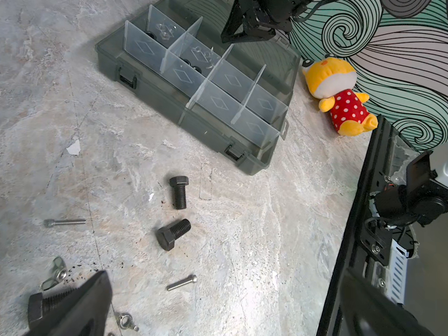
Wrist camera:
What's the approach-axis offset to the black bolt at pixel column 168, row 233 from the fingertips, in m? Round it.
Depth-wise, along the approach, the black bolt at pixel column 168, row 233 lies in front of the fingers by 0.14 metres.

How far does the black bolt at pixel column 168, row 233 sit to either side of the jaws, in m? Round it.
Lining my fingers up with the black bolt at pixel column 168, row 233 takes a sideways move of 0.07 metres to the left.

